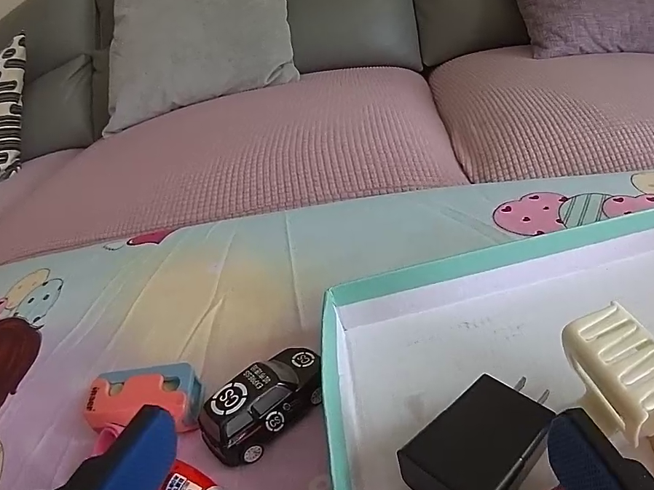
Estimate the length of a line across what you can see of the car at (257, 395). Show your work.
Physical span ≈ 3.4 cm
Endpoints: (239, 374), (287, 429)
Span in pixels = √((287 − 239)² + (429 − 374)²) = 73 px
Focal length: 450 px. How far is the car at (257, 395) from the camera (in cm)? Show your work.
Depth = focal length × physical span ÷ span in pixels = 450 × 3.4 ÷ 73 = 21.0 cm
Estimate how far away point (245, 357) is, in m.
0.25
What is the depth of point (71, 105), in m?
0.89
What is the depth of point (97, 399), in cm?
21.5
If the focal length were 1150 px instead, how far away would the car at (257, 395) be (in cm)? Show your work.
Depth = focal length × physical span ÷ span in pixels = 1150 × 3.4 ÷ 73 = 53.6 cm
